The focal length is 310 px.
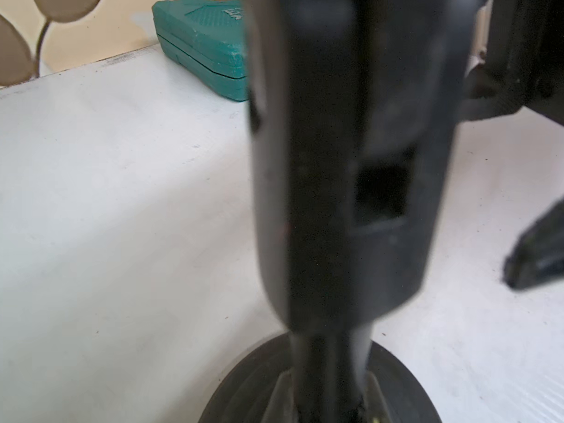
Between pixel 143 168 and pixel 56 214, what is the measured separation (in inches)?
2.59

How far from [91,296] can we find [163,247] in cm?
4.5

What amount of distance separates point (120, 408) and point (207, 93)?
301mm

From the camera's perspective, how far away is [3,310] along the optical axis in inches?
7.71

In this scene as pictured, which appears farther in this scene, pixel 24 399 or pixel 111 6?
pixel 111 6

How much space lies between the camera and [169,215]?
9.49 inches

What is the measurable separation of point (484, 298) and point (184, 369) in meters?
0.18

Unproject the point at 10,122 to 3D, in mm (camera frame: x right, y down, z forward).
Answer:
(-250, -78, 333)

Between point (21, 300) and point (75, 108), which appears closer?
point (21, 300)

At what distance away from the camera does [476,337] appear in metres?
0.16

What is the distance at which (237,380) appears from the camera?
0.494 feet

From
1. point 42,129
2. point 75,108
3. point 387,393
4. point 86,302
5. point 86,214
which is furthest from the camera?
point 75,108

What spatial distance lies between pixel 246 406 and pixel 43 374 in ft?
0.34

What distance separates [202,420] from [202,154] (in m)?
0.20

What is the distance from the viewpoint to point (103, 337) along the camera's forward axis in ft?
0.59

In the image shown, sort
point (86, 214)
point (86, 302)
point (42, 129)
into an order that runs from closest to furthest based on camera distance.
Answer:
point (86, 302) → point (86, 214) → point (42, 129)

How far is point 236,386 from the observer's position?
149 mm

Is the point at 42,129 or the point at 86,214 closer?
the point at 86,214

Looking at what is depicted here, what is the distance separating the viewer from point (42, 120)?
0.33 metres

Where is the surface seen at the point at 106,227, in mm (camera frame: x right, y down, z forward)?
(-119, 11, 235)

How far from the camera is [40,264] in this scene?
0.711 ft

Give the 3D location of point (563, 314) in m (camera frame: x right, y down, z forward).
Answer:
(0.176, 0.061, 0.168)

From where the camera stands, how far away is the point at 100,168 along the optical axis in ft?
0.92
